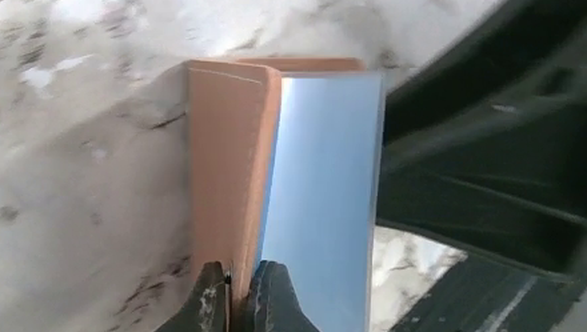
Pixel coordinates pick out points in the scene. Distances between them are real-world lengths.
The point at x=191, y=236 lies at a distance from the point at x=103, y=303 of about 0.036 metres.
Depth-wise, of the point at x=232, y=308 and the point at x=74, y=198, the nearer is the point at x=232, y=308.
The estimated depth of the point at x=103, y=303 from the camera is 0.178 metres.
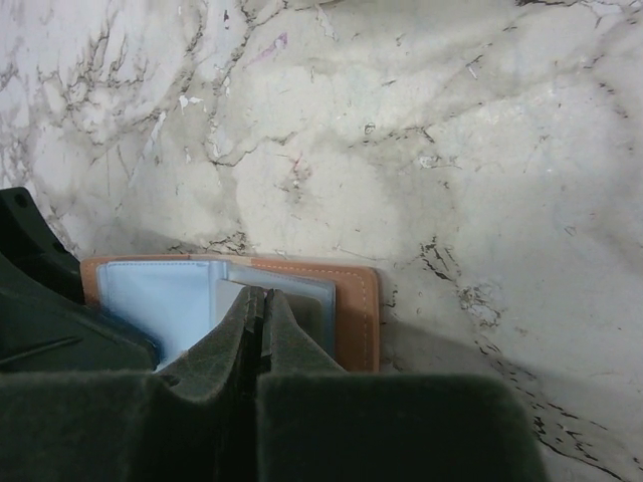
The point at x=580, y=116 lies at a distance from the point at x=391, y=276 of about 0.065 metres.
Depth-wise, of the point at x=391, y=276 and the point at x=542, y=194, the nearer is the point at x=542, y=194.
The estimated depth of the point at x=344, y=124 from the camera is 0.147 metres.
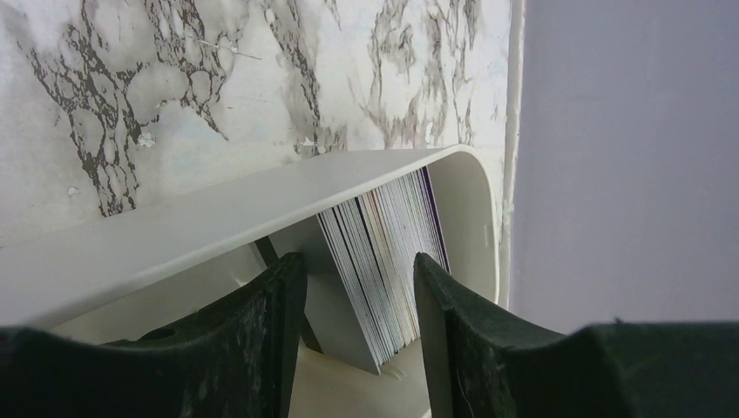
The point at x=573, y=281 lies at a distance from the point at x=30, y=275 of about 0.398 metres.
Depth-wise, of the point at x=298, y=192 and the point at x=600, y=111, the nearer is the point at x=298, y=192.
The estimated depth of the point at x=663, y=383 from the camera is 0.030 metres.
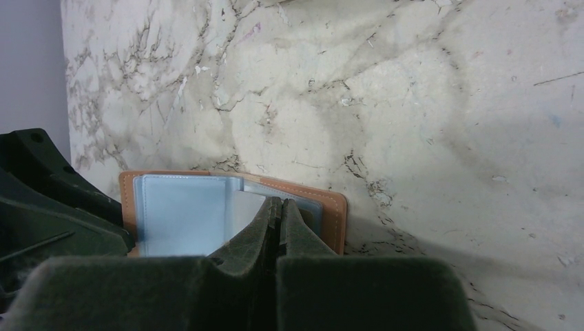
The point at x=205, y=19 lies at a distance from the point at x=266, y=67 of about 0.077 metres.
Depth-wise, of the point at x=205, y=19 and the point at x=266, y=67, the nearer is the point at x=266, y=67.
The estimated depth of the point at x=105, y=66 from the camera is 0.374 metres.
